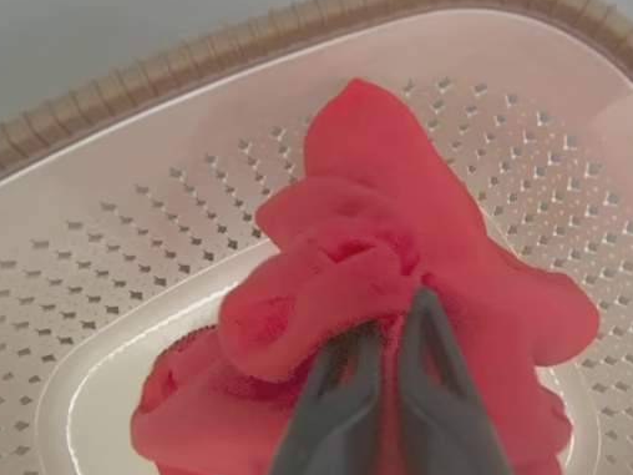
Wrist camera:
camera range to point column 542, row 172: 9.7 in
point column 572, row 248 camera range: 10.0 in
3D dist point column 558, row 36 to point column 20, row 135: 6.2 in
true distance point column 572, row 248 to point column 178, row 160: 6.4 in
point column 178, row 160 depth beyond point column 20, row 135: 1.3 in
